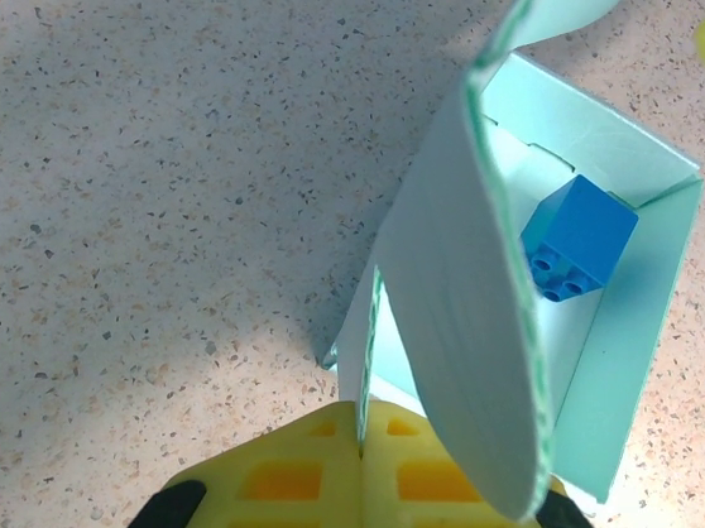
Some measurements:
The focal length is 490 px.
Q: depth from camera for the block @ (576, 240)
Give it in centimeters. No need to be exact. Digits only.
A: 20
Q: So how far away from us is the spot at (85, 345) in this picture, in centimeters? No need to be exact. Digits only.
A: 19
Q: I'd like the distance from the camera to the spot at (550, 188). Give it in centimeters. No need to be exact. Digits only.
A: 23
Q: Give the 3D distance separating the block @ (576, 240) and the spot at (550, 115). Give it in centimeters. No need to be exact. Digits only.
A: 6
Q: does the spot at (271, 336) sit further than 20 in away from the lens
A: Nope
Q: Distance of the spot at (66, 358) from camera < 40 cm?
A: Yep
